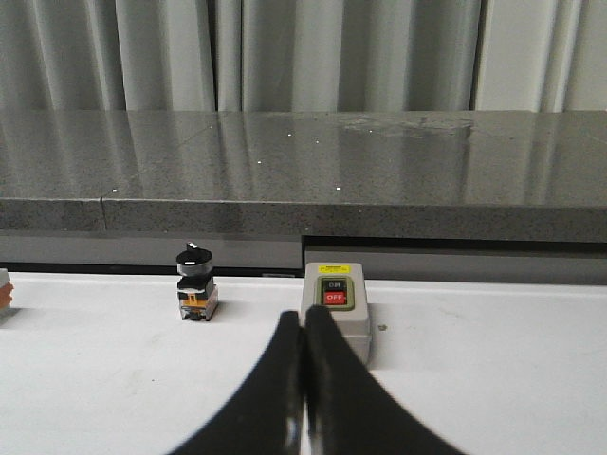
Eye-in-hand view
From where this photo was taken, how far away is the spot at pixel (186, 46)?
105.0 cm
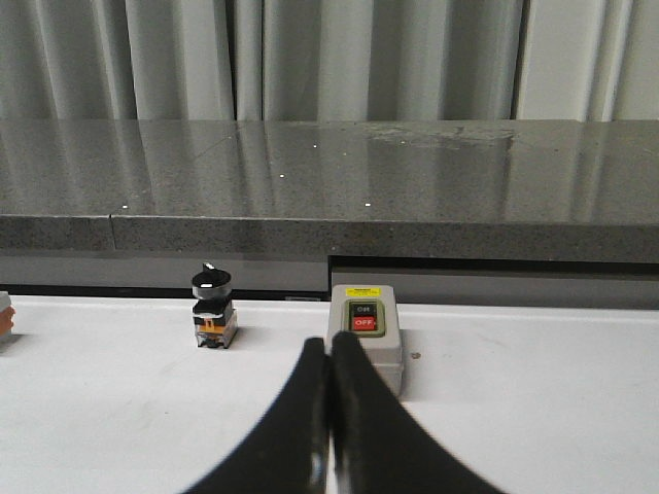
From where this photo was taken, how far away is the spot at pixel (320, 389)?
8.7 cm
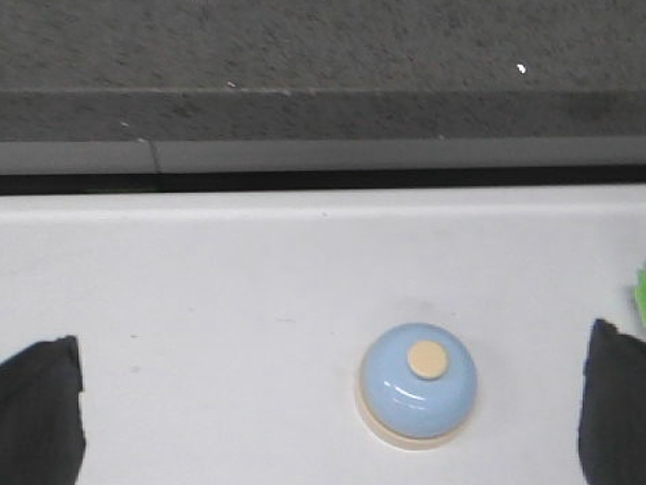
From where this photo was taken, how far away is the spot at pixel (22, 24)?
37.2 cm
